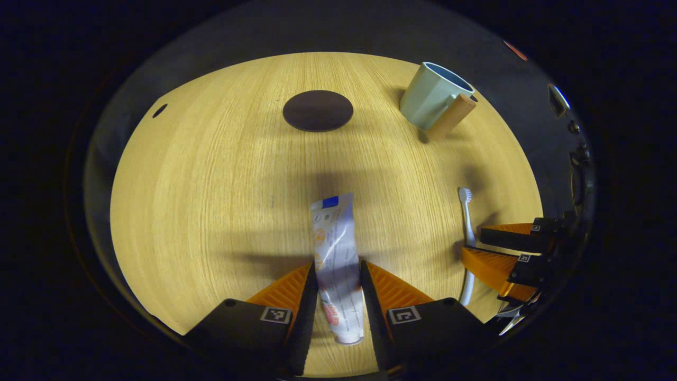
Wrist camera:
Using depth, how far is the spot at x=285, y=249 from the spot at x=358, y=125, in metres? 0.187 metres
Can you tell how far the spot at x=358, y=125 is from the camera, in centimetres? 20.2 centimetres
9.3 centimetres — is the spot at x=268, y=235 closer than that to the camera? No
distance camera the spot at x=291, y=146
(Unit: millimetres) 185 millimetres
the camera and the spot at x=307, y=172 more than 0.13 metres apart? Yes
